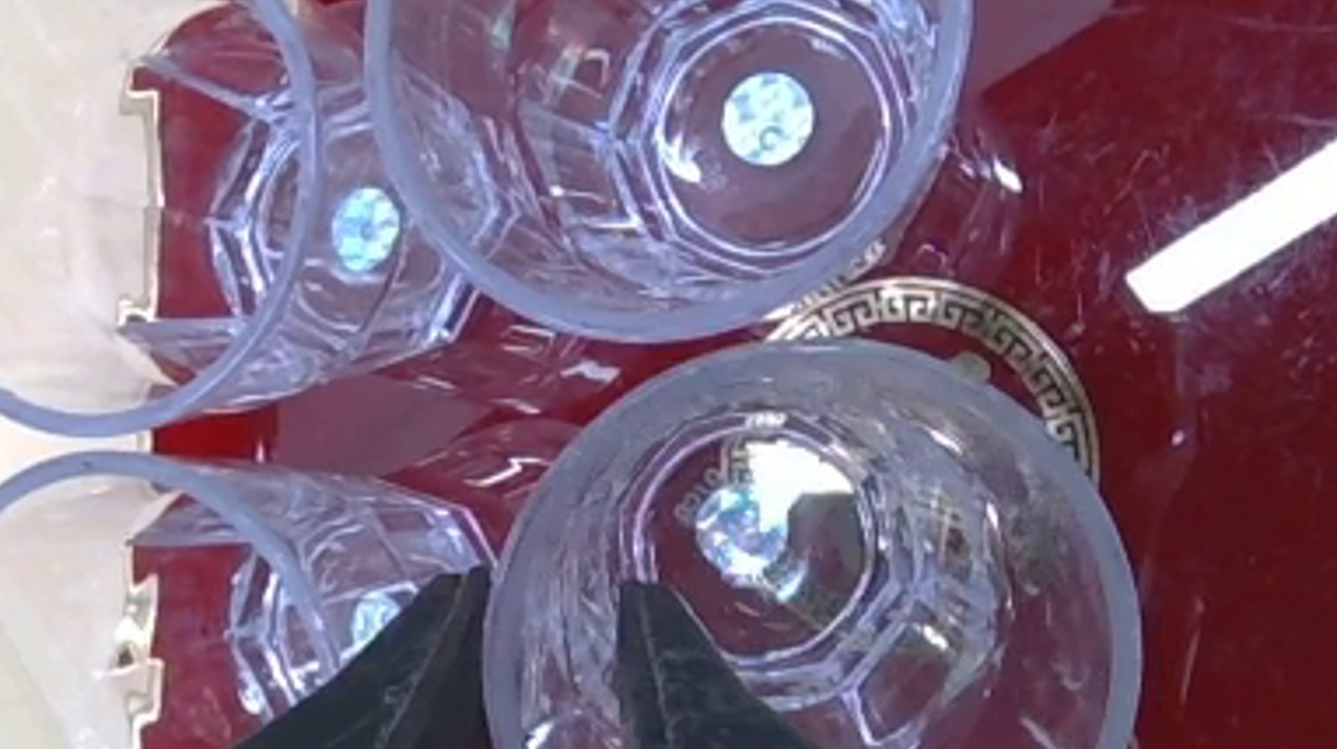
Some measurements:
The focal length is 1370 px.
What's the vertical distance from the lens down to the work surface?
207 mm.
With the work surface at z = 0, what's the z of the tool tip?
68 mm.
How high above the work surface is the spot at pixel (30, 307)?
56 mm.
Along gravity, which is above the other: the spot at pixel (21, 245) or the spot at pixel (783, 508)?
The spot at pixel (21, 245).
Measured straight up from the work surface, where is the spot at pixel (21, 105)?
54 mm.
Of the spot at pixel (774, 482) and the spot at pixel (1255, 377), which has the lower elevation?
The spot at pixel (1255, 377).
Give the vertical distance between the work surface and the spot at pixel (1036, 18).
0 mm.
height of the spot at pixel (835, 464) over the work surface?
31 mm.
